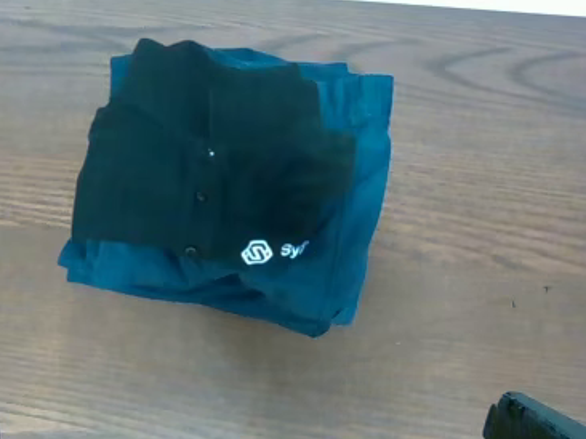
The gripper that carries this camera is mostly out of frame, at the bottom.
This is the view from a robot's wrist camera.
the black fabric at pixel (216, 164) distance from fingertips: 0.334 m.
